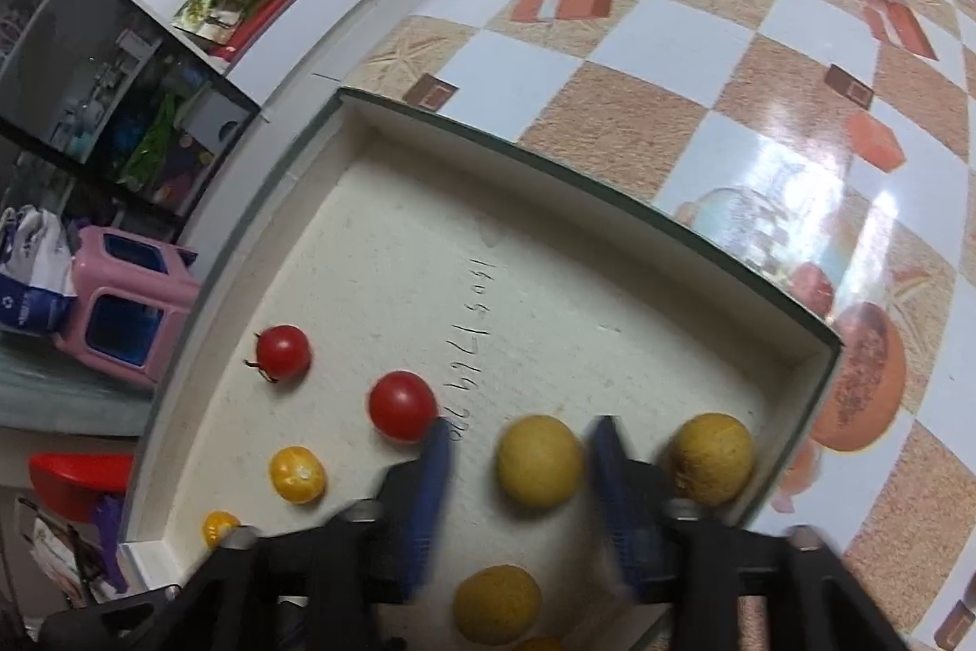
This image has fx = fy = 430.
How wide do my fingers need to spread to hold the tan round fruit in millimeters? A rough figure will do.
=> roughly 25 mm
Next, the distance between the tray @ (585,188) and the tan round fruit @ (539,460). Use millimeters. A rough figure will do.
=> roughly 76 mm
